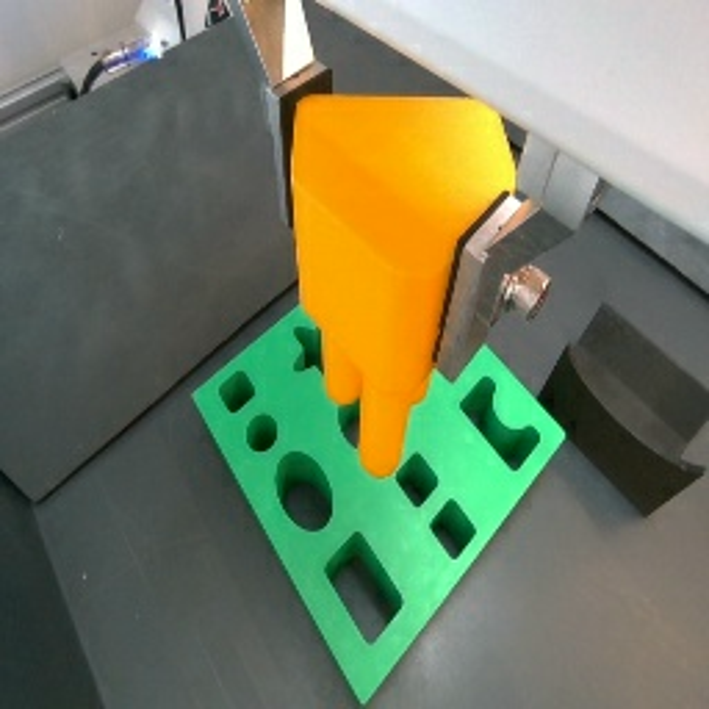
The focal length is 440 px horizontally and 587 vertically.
- Estimate the distance between the camera and the surface at [26, 613]. Use mm.
- About 302 millimetres.
- Estimate the distance between the camera and the flat bright green plastic board at pixel [375, 513]. Use mm.
- About 333 millimetres.
- Estimate the distance between the camera and the surface at [225, 192]. Use mm.
- About 435 millimetres.
- Estimate the distance between the camera and the surface at [181, 441]. Use mm.
- About 411 millimetres.
- Estimate the distance between the camera and the surface at [308, 433]. Use mm.
- About 361 millimetres.
- Estimate the distance between the camera and the surface at [469, 477]. Use mm.
- About 345 millimetres.
